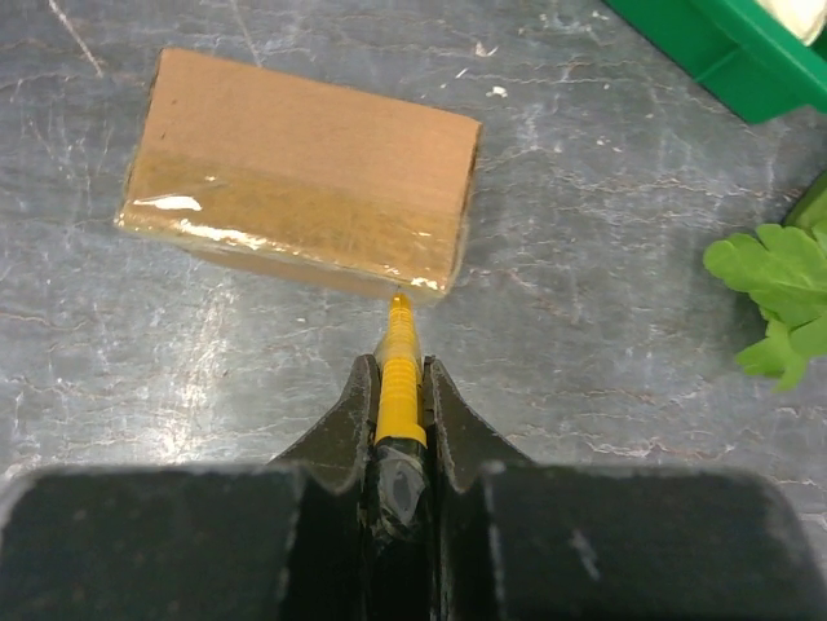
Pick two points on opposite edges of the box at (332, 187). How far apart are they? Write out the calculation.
Real size ≈ 10.8 cm
Edges: (140, 142), (465, 218)
Size in the image = √((465 - 140)² + (218 - 142)²) = 334 px
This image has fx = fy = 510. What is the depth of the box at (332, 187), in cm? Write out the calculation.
Distance from the camera = focal length × real size / size in the image = 510 × 10.8 / 334 = 16.5 cm
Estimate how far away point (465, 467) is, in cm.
7.5
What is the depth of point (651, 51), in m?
0.29
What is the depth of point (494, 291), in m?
0.28
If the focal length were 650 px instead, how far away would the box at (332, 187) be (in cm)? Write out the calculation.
Distance from the camera = focal length × real size / size in the image = 650 × 10.8 / 334 = 21.0 cm
